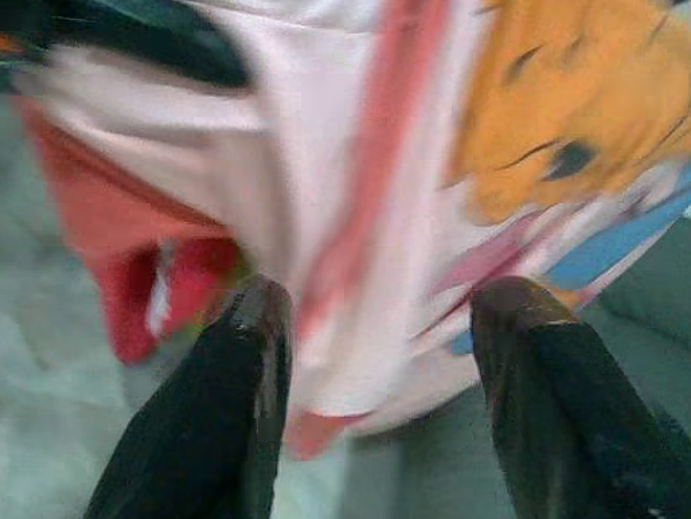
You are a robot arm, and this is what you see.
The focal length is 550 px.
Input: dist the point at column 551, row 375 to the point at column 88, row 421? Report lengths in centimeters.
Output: 93.8 cm
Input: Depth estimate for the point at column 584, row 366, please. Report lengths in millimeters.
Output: 67 mm
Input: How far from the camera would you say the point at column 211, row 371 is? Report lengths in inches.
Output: 2.6 in
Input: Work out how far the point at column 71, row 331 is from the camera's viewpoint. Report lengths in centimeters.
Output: 96.6 cm
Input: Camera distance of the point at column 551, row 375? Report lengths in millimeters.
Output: 67 mm
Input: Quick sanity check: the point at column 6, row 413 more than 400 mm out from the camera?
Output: yes
